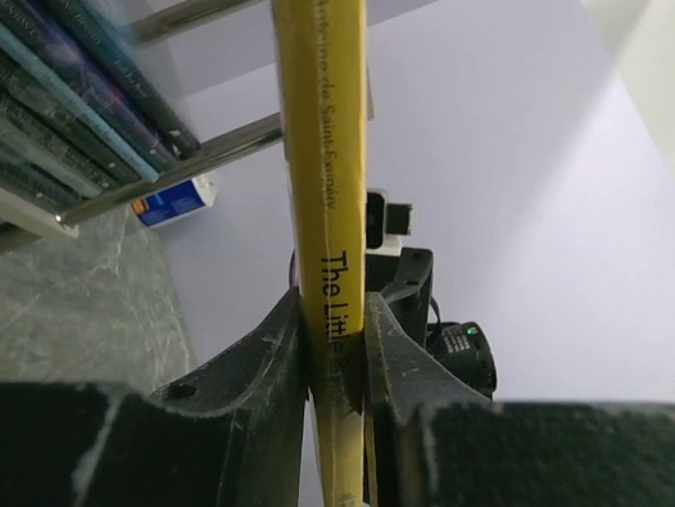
Question: I wonder if the point at x=429, y=261 is further away from the camera than the point at x=472, y=235. Reply YES or NO.
Answer: NO

Question: how far is the point at x=76, y=497 from the point at x=463, y=397 in real life
(in m)
Answer: Measured in 3D, the distance from the point at x=463, y=397 to the point at x=76, y=497 is 0.055 metres.

Question: Let me check the distance from the point at x=429, y=261 to the point at x=472, y=235. (in m)
Answer: In the real scene, the point at x=429, y=261 and the point at x=472, y=235 are separated by 0.565 metres, point to point.

